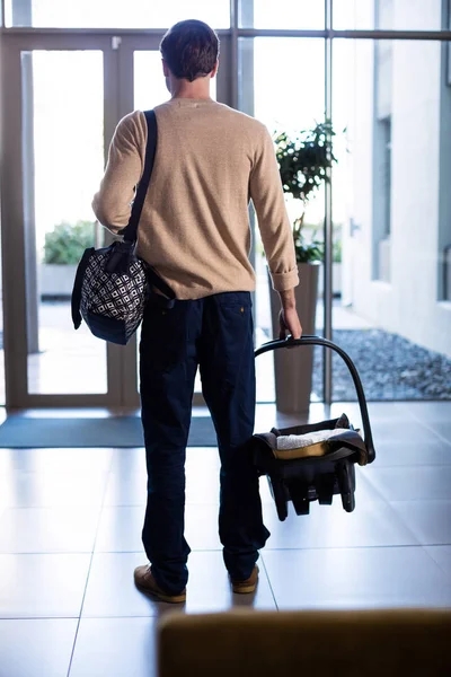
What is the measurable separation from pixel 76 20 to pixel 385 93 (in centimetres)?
207

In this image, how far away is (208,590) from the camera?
2861mm

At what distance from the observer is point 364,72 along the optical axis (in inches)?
238

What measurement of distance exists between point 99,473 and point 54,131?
259cm

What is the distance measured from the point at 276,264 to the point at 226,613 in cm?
188

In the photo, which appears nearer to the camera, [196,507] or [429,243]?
[196,507]

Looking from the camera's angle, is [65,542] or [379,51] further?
[379,51]

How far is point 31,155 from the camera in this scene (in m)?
5.91

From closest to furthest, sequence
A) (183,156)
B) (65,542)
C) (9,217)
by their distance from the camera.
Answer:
1. (183,156)
2. (65,542)
3. (9,217)

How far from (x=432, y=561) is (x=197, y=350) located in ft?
3.80

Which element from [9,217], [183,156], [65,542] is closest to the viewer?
[183,156]

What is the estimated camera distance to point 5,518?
142 inches

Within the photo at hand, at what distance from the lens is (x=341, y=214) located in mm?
6156

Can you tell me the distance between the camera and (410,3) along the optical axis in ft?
19.8

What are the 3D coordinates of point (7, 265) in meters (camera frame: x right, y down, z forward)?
(-1.42, -0.47, 5.97)

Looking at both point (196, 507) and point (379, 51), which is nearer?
point (196, 507)

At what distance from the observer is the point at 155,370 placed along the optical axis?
8.64 ft

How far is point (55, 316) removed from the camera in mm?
6023

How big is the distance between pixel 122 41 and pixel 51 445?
8.75ft

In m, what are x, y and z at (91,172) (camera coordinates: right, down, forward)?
(-0.87, -1.08, 5.98)

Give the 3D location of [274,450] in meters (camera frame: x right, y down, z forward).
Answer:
(0.13, 0.31, 2.49)

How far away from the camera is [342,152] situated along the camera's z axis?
6.00 meters

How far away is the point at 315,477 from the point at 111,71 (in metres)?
4.11
